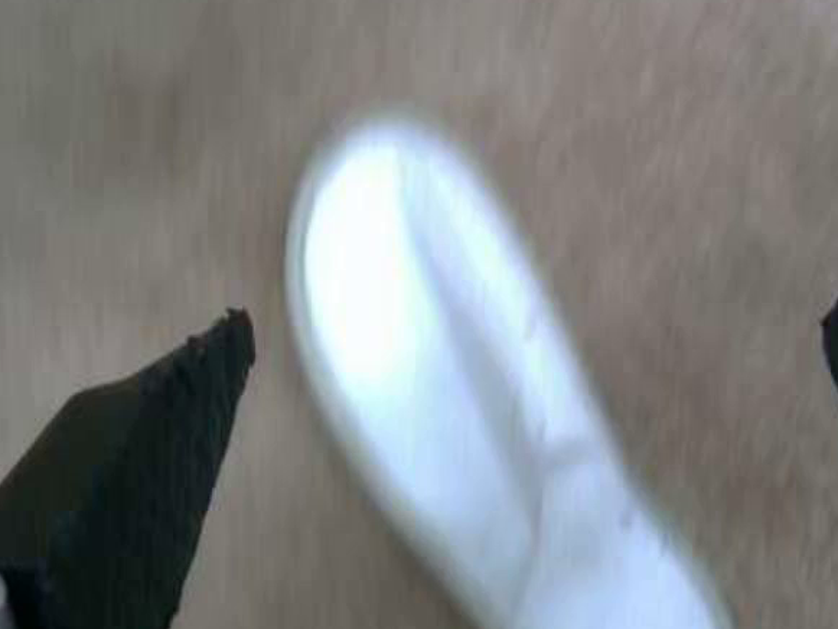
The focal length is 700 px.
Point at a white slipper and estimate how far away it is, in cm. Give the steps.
Position in the image: (449, 378)
Edges: (393, 521), (598, 407)
Size in pixels = √((598 - 393)² + (521 - 407)²) = 235 px
Real size ≈ 9.8 cm
Distance from the camera = focal length × real size / size in pixels = 700 × 9.8 / 235 = 29.2 cm
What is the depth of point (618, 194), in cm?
36.3
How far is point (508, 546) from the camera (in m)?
0.29
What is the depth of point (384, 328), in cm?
29.2
